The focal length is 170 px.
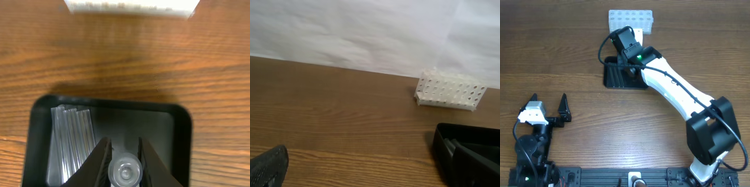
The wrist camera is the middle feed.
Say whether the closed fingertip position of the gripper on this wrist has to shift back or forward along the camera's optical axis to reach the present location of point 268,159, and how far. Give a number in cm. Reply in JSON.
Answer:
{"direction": "back", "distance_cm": 2.0}

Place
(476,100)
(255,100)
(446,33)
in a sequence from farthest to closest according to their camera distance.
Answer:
(446,33), (476,100), (255,100)

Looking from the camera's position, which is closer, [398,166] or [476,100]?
[398,166]

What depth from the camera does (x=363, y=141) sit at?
1.090 feet

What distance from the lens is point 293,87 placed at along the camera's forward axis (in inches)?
17.89

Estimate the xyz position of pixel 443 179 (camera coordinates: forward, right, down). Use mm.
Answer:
(292, 117, 148)

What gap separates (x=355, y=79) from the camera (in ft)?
1.82

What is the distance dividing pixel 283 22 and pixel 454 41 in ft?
1.90

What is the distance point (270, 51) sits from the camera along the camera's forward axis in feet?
1.91

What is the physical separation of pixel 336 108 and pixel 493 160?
0.36m

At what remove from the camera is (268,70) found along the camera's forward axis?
510 millimetres

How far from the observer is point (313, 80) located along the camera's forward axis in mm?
506

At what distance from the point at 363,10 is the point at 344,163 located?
1.489ft

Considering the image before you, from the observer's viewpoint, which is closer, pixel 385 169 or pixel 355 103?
pixel 385 169

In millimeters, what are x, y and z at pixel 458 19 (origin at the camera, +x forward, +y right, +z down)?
(557, 273, -244)

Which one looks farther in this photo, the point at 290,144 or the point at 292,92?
the point at 292,92

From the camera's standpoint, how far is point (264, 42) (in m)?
0.56

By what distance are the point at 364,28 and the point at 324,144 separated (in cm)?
40.2

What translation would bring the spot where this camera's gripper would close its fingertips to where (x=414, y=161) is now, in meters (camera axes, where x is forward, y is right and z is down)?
(0.217, 0.077, 0.090)

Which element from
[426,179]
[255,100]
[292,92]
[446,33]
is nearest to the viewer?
[426,179]

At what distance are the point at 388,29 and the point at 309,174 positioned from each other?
481 millimetres

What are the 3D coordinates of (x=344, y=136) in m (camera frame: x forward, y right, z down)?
(0.336, -0.062, 0.086)

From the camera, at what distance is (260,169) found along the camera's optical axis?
72mm

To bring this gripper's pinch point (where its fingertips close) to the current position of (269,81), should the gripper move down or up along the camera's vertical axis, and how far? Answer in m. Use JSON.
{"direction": "up", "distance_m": 0.071}

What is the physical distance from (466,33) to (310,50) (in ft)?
1.78

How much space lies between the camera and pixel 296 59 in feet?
1.97

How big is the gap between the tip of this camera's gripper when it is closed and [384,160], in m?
0.22
